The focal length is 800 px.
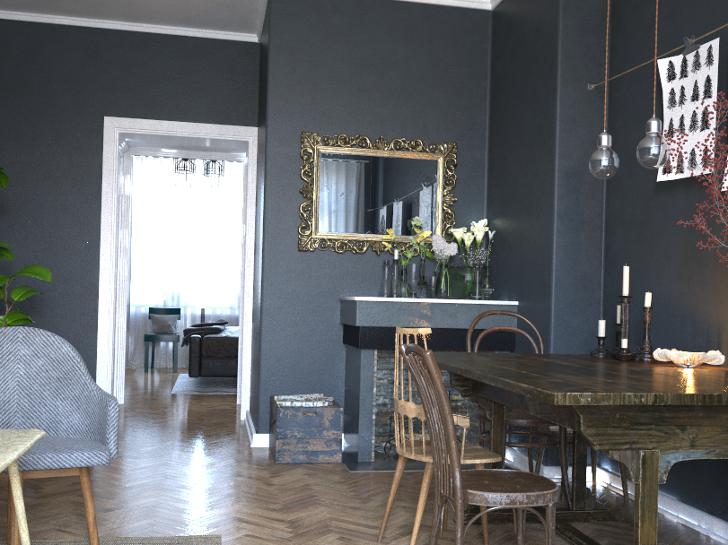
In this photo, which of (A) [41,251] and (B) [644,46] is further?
(A) [41,251]

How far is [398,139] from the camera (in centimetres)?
527

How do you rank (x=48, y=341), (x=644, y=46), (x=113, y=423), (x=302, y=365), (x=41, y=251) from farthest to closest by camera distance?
(x=41, y=251), (x=302, y=365), (x=644, y=46), (x=48, y=341), (x=113, y=423)

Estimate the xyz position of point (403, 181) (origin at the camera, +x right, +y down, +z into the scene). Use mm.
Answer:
(262, -601, 5275)

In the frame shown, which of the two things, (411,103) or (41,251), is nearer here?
(411,103)

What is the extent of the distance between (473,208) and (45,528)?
3.33 meters

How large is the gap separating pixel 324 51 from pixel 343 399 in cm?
227

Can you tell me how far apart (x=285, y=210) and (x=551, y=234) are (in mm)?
1739

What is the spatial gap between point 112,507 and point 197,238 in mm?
7331

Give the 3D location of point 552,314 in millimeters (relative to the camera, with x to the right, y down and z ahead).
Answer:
(1023, 227, 4296)

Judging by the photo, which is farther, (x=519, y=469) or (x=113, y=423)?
(x=519, y=469)

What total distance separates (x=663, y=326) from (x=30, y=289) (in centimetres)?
376

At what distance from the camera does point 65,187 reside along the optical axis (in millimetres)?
5991

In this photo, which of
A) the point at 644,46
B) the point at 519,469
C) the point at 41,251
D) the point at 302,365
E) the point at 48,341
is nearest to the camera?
the point at 48,341

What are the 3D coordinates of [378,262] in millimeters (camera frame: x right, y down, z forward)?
(95, -67, 5249)

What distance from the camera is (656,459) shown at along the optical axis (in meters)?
2.22

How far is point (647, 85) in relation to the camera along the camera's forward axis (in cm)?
399

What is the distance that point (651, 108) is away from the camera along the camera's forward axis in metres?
3.95

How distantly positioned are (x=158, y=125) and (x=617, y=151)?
3.47 metres

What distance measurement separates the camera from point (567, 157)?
4.34 meters

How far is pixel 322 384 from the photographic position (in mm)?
5156

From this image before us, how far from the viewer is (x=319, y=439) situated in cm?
455

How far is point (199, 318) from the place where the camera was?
10612 millimetres
